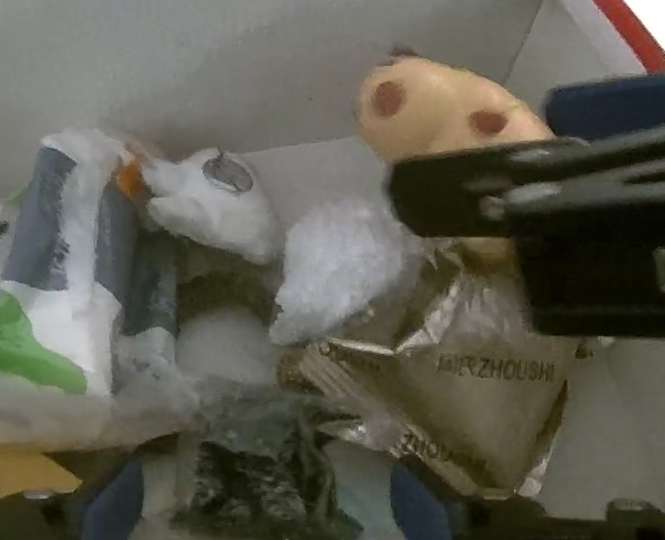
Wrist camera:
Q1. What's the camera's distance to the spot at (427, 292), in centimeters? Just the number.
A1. 19.3

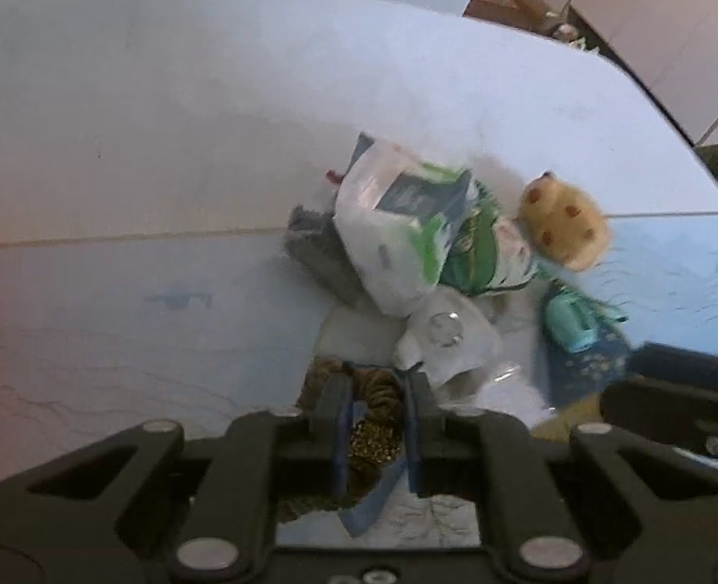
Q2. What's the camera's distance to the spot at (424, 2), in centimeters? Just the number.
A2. 131.7

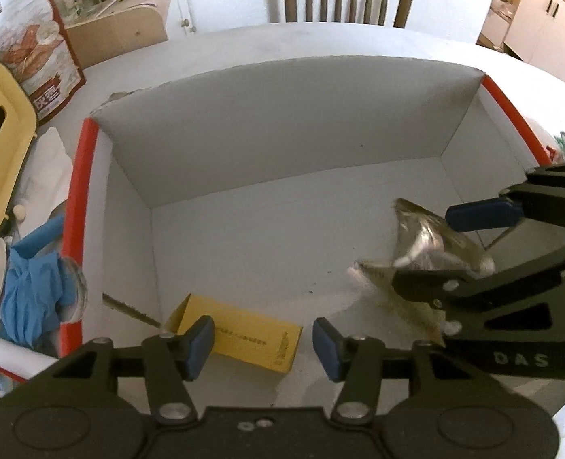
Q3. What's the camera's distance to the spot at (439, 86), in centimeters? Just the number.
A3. 18.0

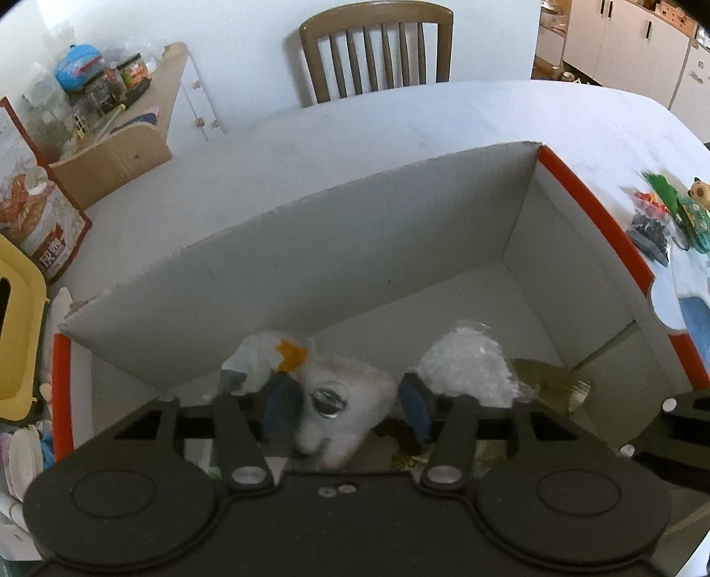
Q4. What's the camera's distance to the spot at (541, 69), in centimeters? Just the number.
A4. 182.3

